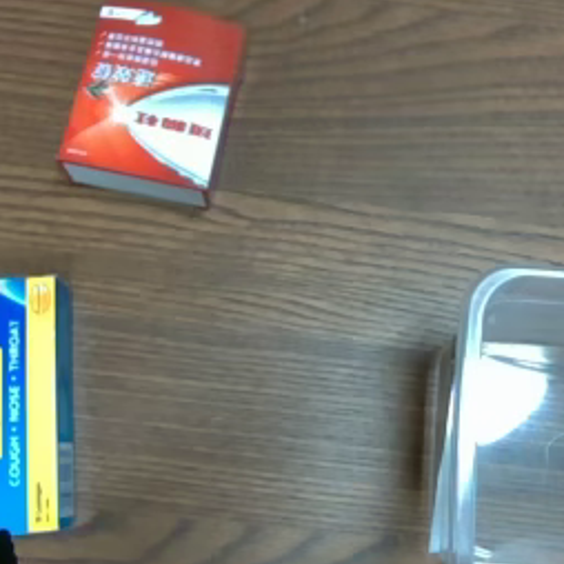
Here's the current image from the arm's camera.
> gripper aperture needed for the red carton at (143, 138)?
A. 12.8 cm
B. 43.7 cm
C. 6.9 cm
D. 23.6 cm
C
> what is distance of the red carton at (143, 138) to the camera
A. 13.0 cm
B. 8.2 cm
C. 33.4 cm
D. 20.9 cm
C
